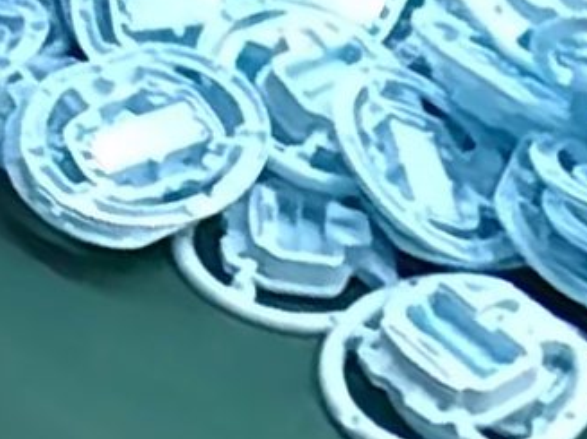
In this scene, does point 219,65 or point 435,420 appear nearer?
point 435,420

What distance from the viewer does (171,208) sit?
1.913 ft

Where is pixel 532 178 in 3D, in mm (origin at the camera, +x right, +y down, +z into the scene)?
(102, -18, 612)

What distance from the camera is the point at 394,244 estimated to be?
62.8cm

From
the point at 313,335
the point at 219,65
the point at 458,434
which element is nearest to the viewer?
the point at 458,434

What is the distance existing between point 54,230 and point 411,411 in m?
0.174

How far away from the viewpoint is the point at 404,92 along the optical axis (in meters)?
0.678

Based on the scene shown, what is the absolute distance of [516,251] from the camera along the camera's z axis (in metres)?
0.605

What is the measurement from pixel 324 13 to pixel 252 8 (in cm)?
3.5

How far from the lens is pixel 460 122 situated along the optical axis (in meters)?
0.671

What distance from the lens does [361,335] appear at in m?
0.564

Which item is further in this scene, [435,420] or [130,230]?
[130,230]

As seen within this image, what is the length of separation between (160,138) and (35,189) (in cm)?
6.3

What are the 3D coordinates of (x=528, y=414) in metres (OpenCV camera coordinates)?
(0.090, 0.075, 0.542)

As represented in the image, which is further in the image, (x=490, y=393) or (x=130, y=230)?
(x=130, y=230)

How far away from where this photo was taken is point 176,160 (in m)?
0.607

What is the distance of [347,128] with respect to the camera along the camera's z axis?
0.603m

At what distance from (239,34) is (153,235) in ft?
0.399

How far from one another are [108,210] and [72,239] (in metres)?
0.023

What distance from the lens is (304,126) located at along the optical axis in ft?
2.084

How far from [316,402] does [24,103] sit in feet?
0.635

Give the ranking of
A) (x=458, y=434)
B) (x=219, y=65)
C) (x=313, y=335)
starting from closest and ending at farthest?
(x=458, y=434) < (x=313, y=335) < (x=219, y=65)

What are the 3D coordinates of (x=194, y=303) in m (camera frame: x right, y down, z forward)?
(-0.042, 0.036, 0.588)
